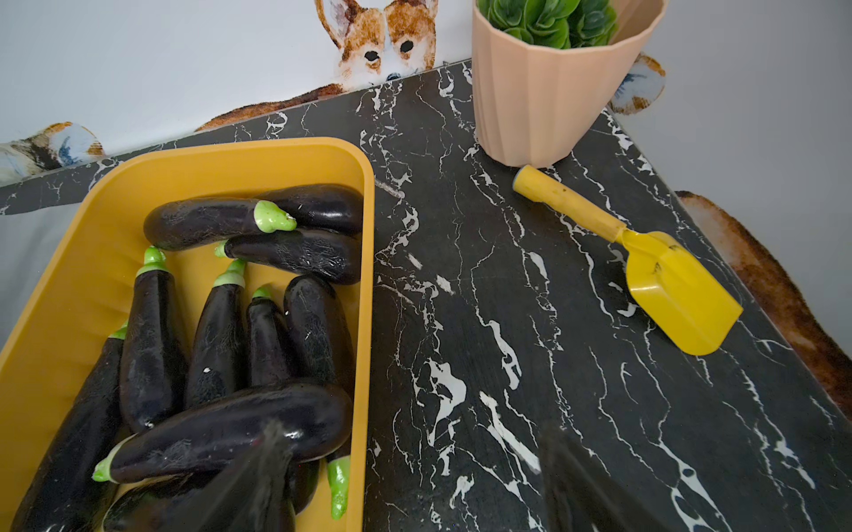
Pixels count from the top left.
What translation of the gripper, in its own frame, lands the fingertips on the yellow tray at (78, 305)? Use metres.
left 0.272, down 0.043, forward 0.137
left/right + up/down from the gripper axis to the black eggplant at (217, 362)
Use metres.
left 0.145, down 0.066
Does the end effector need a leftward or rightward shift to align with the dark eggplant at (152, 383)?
left
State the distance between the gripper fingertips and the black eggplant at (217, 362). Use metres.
0.189
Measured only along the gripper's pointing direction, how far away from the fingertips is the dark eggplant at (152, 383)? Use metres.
0.095
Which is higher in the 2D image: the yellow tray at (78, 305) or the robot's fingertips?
the yellow tray at (78, 305)
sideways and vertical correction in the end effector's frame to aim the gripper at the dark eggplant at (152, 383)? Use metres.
left 0.192, down 0.078
